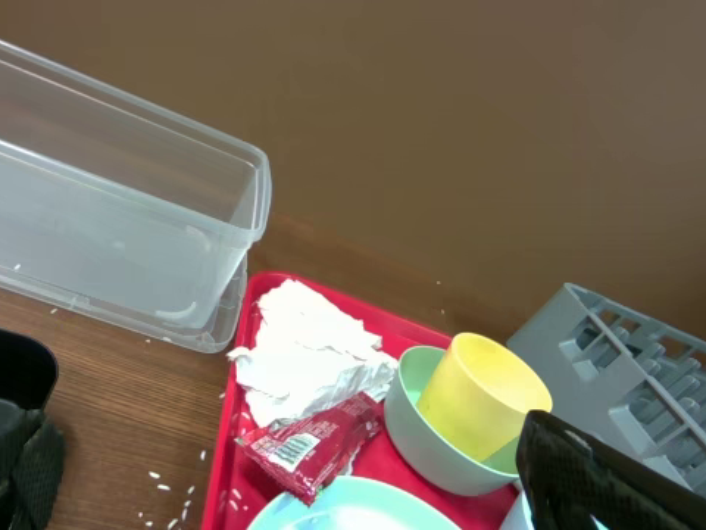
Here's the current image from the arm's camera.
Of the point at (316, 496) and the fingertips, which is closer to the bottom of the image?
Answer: The point at (316, 496) is closer to the bottom edge than the fingertips.
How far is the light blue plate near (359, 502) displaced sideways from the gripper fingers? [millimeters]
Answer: 42 mm to the right.
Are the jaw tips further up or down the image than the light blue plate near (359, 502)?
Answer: In the image, the jaw tips appear further up.
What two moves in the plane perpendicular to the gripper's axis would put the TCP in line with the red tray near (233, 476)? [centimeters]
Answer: Aligning the claw with the red tray near (233, 476) in the gripper's own frame takes 3.3 cm to the left and 15.9 cm down.
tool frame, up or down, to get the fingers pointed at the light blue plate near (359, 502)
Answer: In the gripper's own frame, the vertical direction toward the light blue plate near (359, 502) is down.
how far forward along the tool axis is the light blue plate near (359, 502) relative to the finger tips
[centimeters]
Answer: Around 12.4 cm to go.
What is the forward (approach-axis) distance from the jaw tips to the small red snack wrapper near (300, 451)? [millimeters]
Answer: Roughly 134 mm.
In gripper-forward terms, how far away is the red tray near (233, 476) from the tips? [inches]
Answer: 4.9 in forward.
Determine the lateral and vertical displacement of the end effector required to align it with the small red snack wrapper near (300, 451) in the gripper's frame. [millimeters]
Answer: It's 7 mm to the right and 150 mm down in the gripper's frame.
